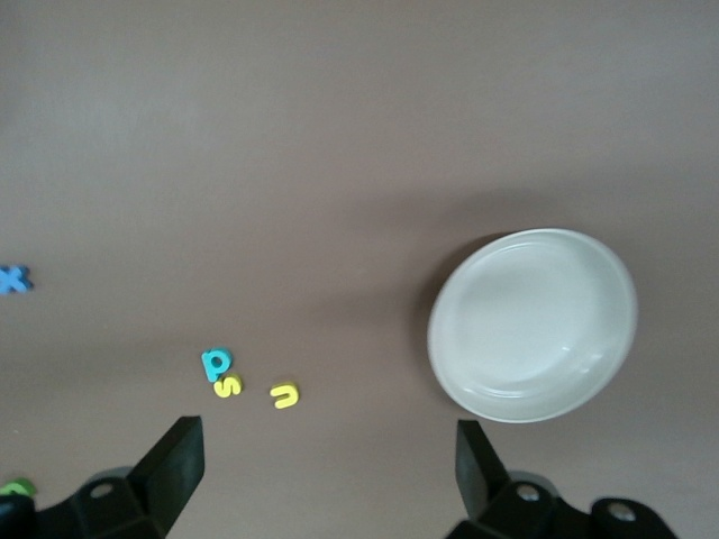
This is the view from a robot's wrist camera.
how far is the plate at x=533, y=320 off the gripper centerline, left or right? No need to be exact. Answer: 18 cm to the right
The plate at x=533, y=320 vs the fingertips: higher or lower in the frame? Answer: higher
